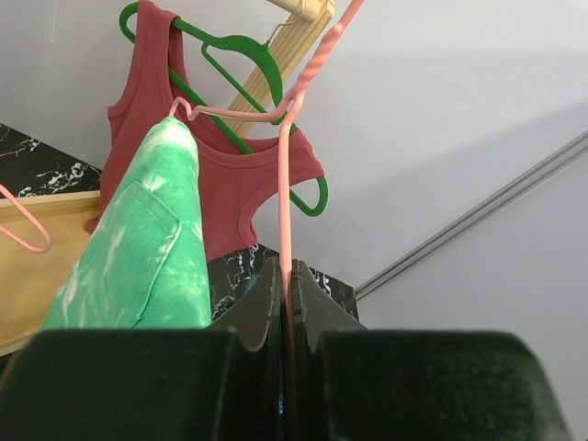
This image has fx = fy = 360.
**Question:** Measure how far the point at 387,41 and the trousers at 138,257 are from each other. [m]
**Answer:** 0.596m

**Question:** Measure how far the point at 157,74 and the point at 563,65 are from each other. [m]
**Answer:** 0.726m

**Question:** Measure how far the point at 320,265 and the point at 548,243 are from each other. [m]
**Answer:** 0.570m

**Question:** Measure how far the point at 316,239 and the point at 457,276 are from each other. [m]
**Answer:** 0.374m

